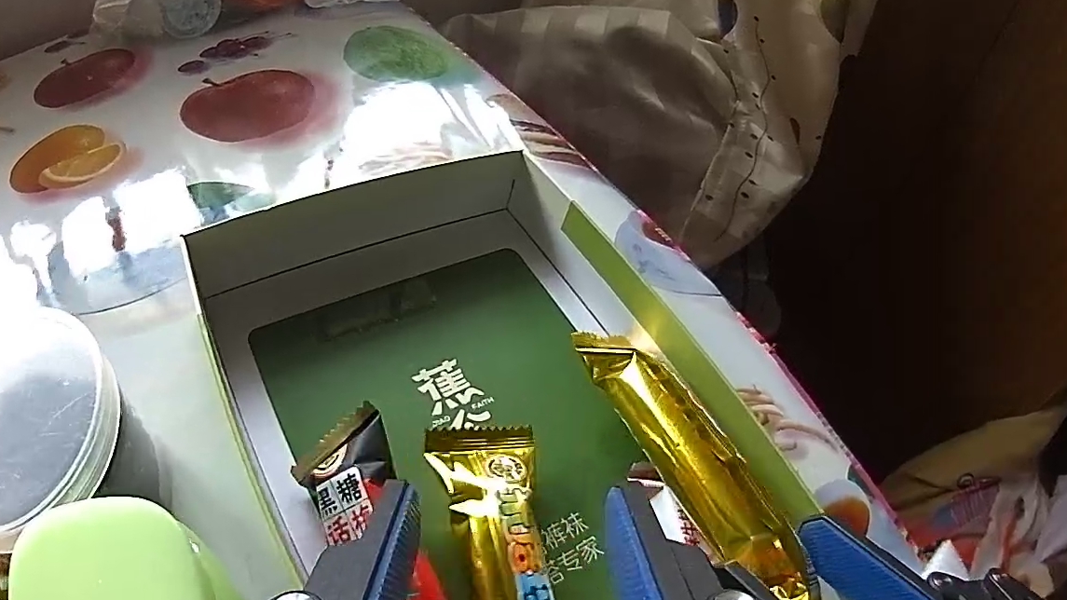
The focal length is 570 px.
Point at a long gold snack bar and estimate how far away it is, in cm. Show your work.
Location: (700, 464)
Edge pixels: (676, 496), (738, 451)
Size in the image = √((738 - 676)² + (496 - 451)²) = 77 px
Actual size ≈ 2.4 cm
Depth = focal length · actual size / size in the image = 570 · 2.4 / 77 = 17.8 cm
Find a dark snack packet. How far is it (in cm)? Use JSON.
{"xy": [348, 468], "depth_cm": 14.9}
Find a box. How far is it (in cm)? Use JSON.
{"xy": [317, 292], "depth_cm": 21.5}
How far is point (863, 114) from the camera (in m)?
0.571
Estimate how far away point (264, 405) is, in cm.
18.3
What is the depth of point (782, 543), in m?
0.150
